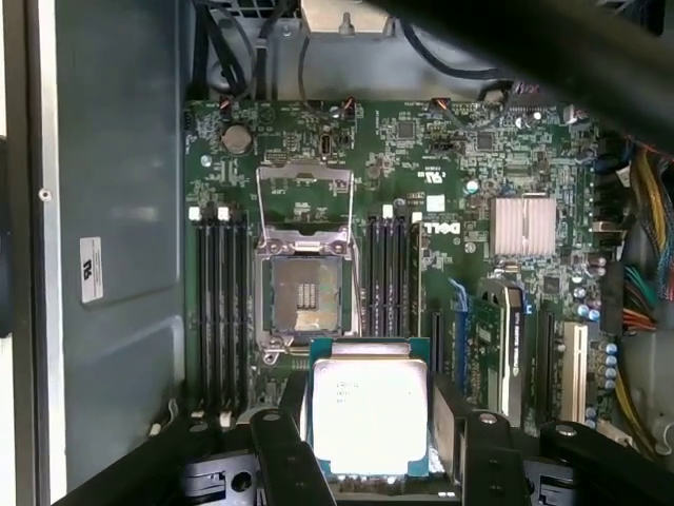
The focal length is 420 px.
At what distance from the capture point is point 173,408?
0.949ft

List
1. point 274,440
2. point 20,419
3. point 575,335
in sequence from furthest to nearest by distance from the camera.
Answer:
point 575,335, point 20,419, point 274,440

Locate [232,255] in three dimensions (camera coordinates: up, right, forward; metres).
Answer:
(0.002, -0.077, 0.303)

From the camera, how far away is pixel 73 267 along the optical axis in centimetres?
18.1

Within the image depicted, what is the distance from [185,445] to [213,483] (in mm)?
11

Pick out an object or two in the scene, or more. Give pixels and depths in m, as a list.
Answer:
- motherboard (462, 157): 0.304 m
- ribbed heatsink (521, 226): 0.295 m
- socket (303, 294): 0.305 m

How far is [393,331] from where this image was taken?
306 millimetres

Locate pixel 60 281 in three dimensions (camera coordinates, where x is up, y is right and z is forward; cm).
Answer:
(-0.9, -10.7, 15.9)

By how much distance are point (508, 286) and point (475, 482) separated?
0.592ft

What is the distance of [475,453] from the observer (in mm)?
92

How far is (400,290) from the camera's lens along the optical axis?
30.3 cm

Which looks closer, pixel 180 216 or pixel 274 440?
pixel 274 440

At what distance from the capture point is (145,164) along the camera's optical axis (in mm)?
248

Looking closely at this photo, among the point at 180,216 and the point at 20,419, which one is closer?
the point at 20,419

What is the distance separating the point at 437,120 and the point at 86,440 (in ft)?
0.94

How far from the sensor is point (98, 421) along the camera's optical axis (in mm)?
203

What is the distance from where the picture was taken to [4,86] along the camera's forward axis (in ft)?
0.51

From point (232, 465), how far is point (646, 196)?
27.1cm
